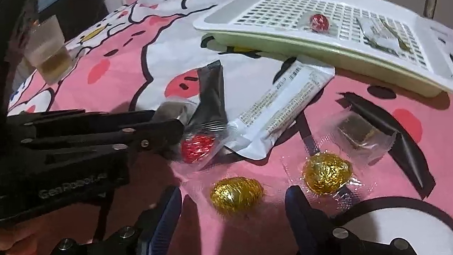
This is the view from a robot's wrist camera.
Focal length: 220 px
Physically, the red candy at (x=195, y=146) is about 2.5 centimetres in length.
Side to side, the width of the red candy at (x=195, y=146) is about 1.6 centimetres.
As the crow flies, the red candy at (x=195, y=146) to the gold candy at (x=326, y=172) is 8.1 centimetres.
